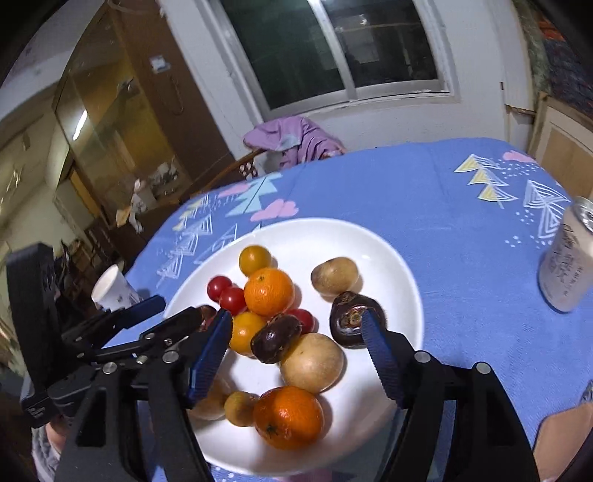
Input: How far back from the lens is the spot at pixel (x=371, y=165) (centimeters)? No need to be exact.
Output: Roughly 36 centimeters.
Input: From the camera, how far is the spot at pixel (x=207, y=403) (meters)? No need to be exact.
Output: 0.13 meters or so.
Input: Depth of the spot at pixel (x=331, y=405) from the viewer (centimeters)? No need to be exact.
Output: Estimated at 14 centimeters.
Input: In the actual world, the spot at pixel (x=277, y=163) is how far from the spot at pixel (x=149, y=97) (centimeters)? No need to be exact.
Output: Just about 85 centimeters.
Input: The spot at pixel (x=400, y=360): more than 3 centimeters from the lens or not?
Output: Yes.
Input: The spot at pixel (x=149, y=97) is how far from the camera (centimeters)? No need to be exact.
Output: 72 centimeters or so.
